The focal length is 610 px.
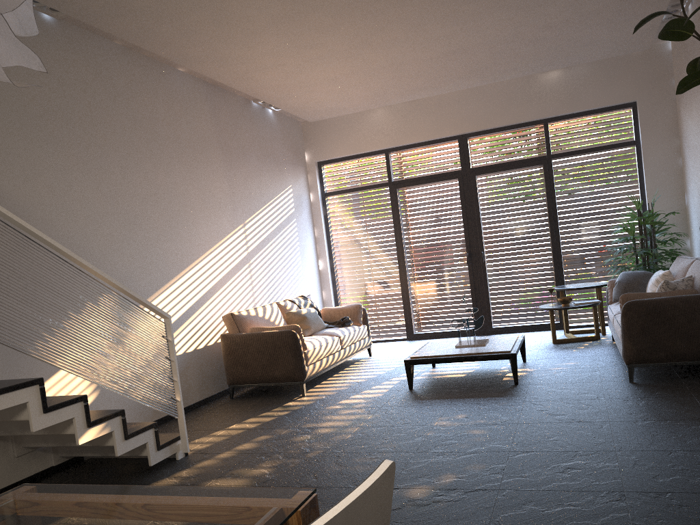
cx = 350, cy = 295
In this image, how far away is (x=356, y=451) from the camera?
13.5 ft

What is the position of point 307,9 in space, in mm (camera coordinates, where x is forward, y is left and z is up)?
(5056, 357, 2394)

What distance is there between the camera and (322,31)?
5581mm

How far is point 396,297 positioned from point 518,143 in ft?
9.33

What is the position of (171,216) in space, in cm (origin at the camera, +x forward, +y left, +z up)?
(610, 179, 80)

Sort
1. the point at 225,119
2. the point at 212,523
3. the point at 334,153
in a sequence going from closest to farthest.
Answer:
the point at 212,523 < the point at 225,119 < the point at 334,153

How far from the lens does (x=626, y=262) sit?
8.17 metres

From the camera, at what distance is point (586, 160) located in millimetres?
8221

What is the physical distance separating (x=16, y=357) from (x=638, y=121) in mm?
7583

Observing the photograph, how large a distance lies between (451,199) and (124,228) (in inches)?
197

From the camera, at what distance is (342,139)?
9.20 metres

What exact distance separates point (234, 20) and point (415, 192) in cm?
449

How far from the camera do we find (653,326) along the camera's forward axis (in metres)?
4.91

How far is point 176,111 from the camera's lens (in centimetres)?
633

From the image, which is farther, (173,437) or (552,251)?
(552,251)

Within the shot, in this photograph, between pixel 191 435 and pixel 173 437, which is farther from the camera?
pixel 191 435

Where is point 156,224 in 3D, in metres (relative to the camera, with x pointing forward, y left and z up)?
(5.86, 1.87, 0.69)

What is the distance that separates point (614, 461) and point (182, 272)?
4396mm

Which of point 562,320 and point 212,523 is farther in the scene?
point 562,320

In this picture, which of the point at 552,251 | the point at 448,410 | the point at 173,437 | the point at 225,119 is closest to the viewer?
the point at 173,437

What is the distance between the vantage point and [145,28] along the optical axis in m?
5.04

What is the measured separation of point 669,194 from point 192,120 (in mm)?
5964

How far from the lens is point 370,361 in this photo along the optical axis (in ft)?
25.4
